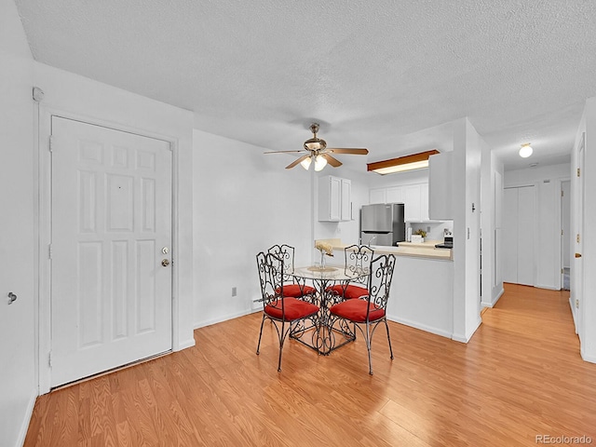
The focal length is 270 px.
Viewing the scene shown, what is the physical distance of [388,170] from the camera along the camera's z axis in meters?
4.93

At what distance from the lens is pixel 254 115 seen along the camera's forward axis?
9.85ft

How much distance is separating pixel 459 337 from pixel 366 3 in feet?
10.5

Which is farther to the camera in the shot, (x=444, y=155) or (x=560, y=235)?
(x=560, y=235)

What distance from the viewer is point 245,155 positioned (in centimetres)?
392

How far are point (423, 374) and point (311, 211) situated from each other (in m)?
3.05

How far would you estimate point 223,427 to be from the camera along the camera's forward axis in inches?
68.6

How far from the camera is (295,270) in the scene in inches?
124

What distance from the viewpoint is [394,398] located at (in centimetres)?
203

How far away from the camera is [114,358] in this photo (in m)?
2.39

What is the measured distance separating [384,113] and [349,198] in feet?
8.07

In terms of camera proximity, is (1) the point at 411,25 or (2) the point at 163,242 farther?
(2) the point at 163,242

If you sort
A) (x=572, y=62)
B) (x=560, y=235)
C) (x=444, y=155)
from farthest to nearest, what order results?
(x=560, y=235) → (x=444, y=155) → (x=572, y=62)

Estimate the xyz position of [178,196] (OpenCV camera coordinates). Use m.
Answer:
(-1.21, -0.28, 2.78)

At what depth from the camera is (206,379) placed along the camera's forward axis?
228cm

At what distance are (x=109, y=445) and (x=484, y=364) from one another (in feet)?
9.70

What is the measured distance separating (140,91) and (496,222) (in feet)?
17.8

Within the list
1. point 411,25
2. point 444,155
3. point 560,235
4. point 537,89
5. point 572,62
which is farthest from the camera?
point 560,235

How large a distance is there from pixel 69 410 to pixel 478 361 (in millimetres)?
3331

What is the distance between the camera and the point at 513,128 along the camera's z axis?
3.29 metres

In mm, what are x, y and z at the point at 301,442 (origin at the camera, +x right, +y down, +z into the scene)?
(19, 1292, 1617)

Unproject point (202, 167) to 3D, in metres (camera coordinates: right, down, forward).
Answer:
(-1.20, -0.71, 3.45)

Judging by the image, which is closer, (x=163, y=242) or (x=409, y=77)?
(x=409, y=77)
